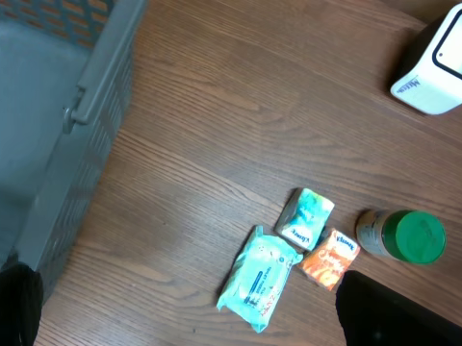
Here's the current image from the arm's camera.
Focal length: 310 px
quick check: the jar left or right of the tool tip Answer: Right.
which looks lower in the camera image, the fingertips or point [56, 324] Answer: Point [56, 324].
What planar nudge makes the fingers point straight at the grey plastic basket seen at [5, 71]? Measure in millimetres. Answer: 250 mm left, 11 mm up.
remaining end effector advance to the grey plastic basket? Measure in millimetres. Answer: Approximately 372 mm.
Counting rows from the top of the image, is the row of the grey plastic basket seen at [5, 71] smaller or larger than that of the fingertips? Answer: Smaller.
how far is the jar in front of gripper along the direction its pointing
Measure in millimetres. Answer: Approximately 240 mm.
